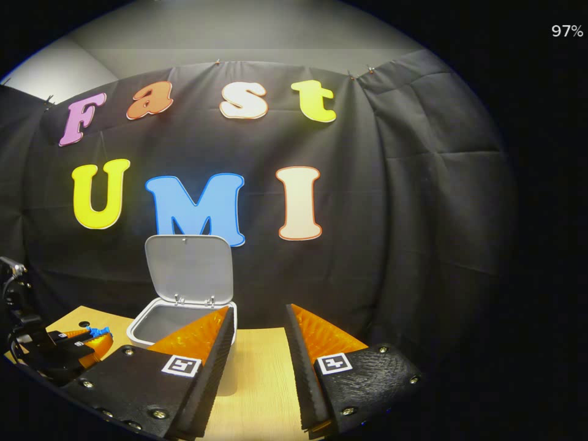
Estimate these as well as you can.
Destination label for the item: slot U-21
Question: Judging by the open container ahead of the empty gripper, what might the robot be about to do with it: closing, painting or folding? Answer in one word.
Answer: Closing

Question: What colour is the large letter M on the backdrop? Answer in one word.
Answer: Blue

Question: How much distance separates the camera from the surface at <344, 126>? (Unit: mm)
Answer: 742 millimetres.

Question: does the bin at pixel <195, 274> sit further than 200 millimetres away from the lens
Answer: Yep.

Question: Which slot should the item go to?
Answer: The item should go to slot U-21.

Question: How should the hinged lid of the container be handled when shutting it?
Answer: Push it down gently from the top edge

